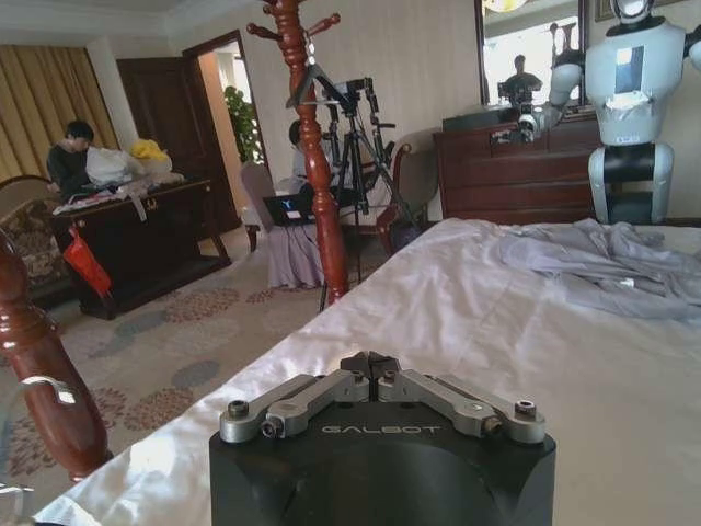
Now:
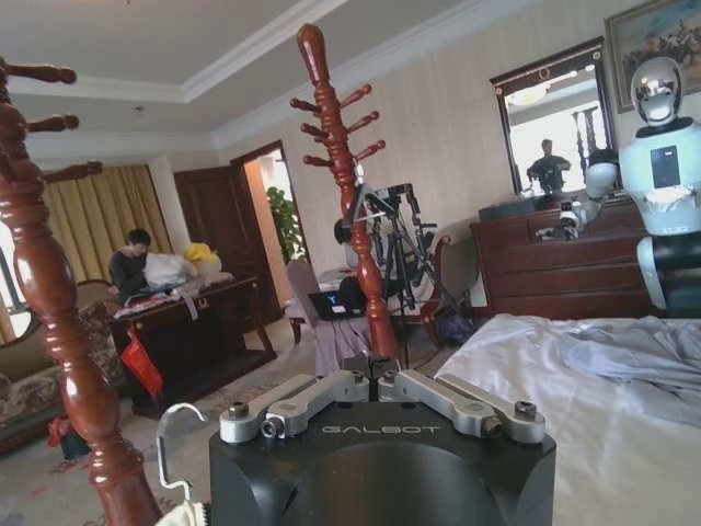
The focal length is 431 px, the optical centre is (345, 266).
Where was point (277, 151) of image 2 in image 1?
[235, 44]
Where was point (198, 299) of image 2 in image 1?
[147, 200]
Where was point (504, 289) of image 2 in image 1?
[460, 203]
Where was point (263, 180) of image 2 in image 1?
[220, 78]
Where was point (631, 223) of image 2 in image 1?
[589, 140]
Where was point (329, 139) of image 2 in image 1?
[277, 8]
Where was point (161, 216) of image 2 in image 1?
[105, 110]
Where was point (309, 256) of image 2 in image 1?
[268, 164]
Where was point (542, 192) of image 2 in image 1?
[508, 105]
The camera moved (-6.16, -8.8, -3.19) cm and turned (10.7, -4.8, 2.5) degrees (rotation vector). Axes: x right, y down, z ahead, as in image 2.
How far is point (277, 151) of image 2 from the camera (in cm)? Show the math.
In image 1: (235, 44)
Lens distortion: small
With the camera's turn undone = (235, 44) rotated by (-10.7, 4.8, -2.5) degrees = (272, 144)
Parallax in y = 144 - 151 = -7 px, too small to triangulate
Estimated depth ≈ 487.7 cm
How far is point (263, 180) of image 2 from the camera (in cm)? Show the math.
In image 1: (220, 78)
Lens distortion: small
With the camera's turn undone = (220, 78) rotated by (-10.7, 4.8, -2.5) degrees = (259, 175)
Parallax in y = 175 - 180 = -5 px, too small to triangulate
Estimated depth ≈ 537.0 cm
